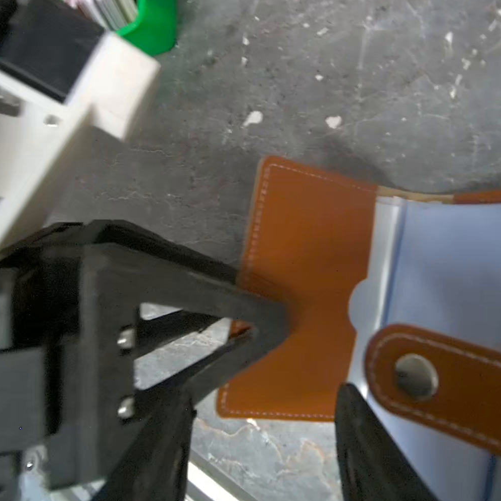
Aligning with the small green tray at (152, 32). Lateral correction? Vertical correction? left by 7.3 cm / up by 8.2 cm
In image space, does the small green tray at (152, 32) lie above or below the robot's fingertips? above
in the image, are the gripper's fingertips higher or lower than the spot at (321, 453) higher
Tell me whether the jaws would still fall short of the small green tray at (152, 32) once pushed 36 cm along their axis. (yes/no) no
